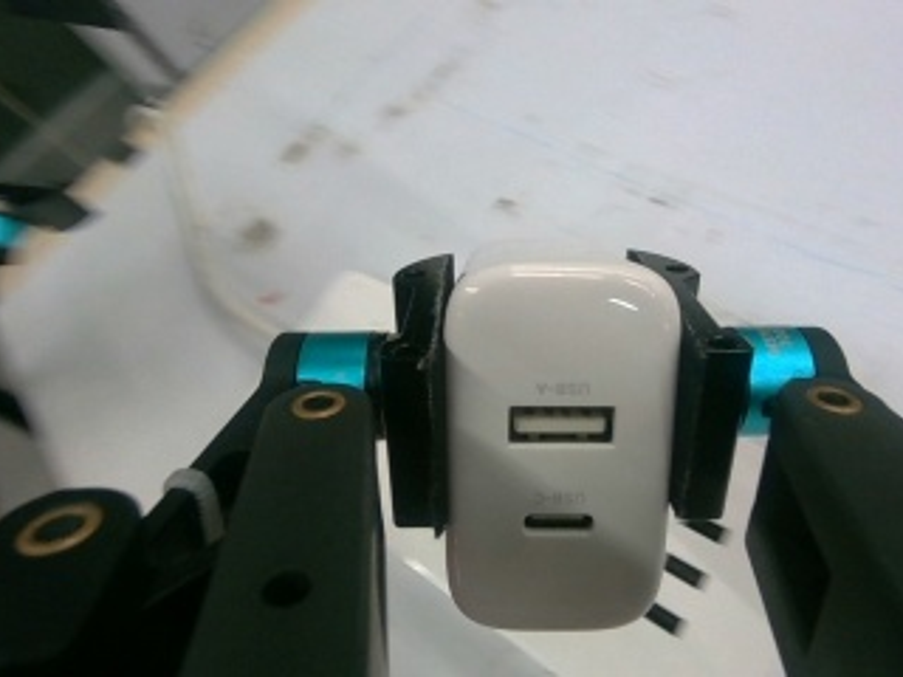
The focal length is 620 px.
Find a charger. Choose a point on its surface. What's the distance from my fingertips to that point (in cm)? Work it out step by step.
Where the fingertips would meet: at (538, 373), depth ~ 11.2 cm
Charger: at (562, 317), depth ~ 8.4 cm
Ahead = object depth - fingertip depth = 8.4 - 11.2 = -2.8 cm
Right of the fingertips ~ 0.1 cm
Down from the fingertips ~ -0.9 cm
Straight-line distance = sqrt(ahead**2 + right**2 + down**2) = sqrt((-2.8)**2 + 0.1**2 + (-0.9)**2) = 2.9 cm
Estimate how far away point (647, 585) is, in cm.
9.4
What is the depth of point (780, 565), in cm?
7.3
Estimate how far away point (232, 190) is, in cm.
39.6
